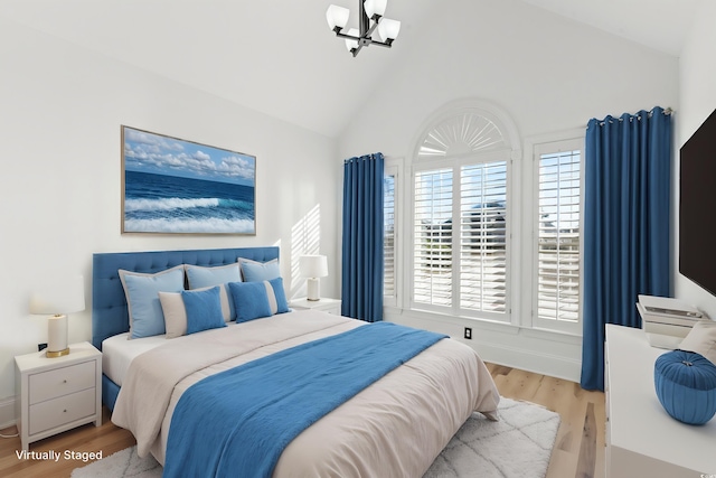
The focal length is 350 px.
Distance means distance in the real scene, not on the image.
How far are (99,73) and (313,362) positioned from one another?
108 inches

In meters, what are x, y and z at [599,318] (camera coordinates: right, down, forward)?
(2.05, 0.67, 2.99)

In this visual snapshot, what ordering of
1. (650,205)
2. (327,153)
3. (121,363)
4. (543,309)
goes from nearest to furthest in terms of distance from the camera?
1. (121,363)
2. (650,205)
3. (543,309)
4. (327,153)

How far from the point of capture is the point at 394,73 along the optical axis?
14.4 ft

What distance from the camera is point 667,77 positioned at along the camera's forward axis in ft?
9.10

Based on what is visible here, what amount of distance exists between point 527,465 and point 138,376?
7.51ft

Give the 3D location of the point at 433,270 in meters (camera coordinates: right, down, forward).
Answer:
(0.87, 0.36, 4.05)

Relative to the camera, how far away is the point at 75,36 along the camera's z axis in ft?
8.45

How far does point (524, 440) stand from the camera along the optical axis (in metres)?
2.25

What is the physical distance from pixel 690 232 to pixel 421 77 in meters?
3.17

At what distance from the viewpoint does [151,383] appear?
6.31 feet

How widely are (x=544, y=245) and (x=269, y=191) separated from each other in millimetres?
2943

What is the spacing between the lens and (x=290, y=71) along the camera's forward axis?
3.73m

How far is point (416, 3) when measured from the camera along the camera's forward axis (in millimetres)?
3732

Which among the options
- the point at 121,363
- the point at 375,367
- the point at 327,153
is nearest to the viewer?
the point at 375,367

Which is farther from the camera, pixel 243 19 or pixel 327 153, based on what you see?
pixel 327 153

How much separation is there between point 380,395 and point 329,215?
11.1 feet

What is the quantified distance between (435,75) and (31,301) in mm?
4136

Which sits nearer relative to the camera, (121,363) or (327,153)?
(121,363)

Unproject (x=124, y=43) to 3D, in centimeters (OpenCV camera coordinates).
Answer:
(-183, -154, 276)

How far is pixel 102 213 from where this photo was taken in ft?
9.09

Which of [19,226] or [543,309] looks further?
[543,309]

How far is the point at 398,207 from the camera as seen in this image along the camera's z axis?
436 centimetres
